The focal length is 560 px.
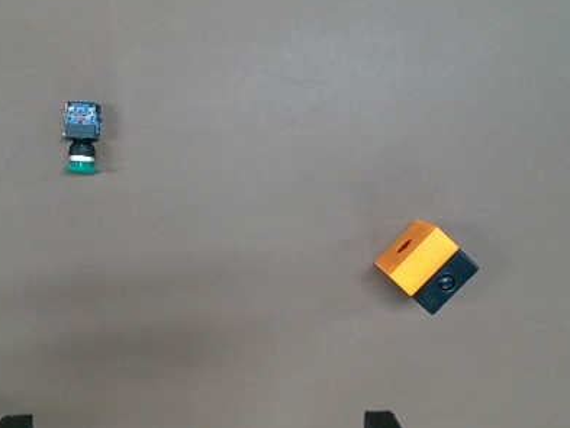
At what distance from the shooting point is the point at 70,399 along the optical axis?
66.7 cm

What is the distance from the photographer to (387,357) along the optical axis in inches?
27.18

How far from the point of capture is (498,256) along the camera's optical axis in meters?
0.686

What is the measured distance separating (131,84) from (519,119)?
44.9 cm

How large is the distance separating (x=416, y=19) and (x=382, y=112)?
0.110 metres

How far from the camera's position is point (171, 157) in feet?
2.118

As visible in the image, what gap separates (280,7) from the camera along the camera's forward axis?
63.6cm

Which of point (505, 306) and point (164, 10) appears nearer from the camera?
point (164, 10)

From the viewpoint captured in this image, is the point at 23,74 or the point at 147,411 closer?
the point at 23,74

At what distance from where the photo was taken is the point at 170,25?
629 mm

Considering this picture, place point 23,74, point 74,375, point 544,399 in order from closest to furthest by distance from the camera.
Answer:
point 23,74, point 74,375, point 544,399

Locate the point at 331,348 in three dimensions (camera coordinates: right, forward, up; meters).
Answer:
(0.055, 0.684, -0.163)

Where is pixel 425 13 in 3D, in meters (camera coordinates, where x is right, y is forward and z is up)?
(0.157, 0.648, 0.226)

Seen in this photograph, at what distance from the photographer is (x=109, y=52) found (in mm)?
628

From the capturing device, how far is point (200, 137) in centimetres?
64.6

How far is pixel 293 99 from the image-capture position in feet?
2.128

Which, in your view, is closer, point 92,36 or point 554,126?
point 92,36

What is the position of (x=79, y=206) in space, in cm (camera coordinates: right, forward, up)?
(-24.3, 64.3, 0.9)

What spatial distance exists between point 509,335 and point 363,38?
394mm

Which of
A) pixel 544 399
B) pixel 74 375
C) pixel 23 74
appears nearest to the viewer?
pixel 23 74

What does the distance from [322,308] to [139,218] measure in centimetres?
24.2

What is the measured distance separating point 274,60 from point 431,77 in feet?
0.591

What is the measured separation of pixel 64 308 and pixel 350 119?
40.6 cm
